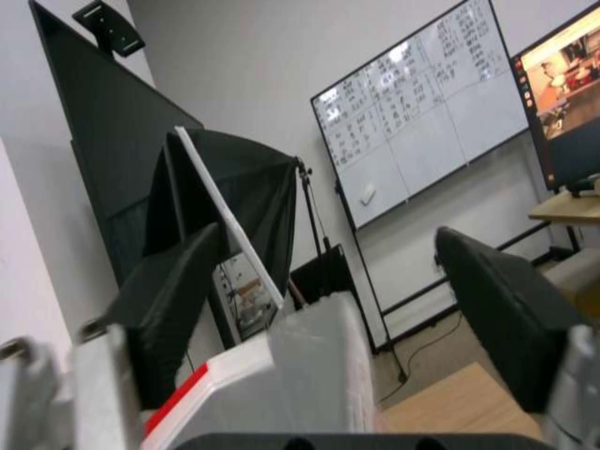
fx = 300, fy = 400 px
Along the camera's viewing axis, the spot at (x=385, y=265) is 2.76 meters out.
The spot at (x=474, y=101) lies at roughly 2.29 meters from the camera.
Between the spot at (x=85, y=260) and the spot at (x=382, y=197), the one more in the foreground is the spot at (x=85, y=260).
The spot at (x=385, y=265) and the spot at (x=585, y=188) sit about 1.75 meters from each other.
